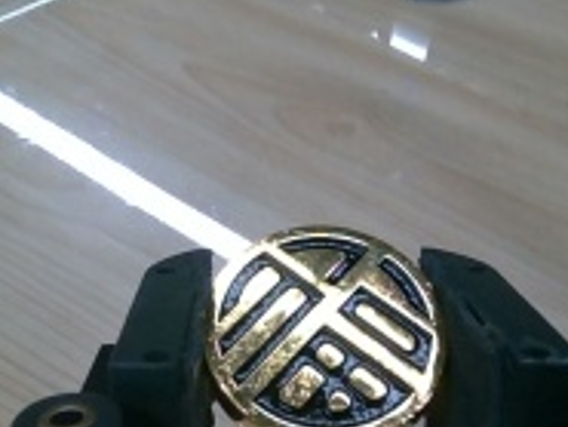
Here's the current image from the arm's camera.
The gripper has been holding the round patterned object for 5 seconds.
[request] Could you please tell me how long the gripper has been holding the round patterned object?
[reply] 5 seconds
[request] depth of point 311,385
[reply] Roughly 85 mm.
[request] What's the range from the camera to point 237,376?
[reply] Roughly 86 mm.
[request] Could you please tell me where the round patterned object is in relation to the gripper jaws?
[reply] Between the two jaws
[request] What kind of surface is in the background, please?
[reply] A shiny, wood-grain surface
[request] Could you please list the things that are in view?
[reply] A round gold-and-black object with a raised design, two dark gripper jaws, and a wood-look surface with a white stripe.
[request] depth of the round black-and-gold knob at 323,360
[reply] Roughly 86 mm.
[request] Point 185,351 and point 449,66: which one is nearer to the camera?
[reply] Point 185,351.
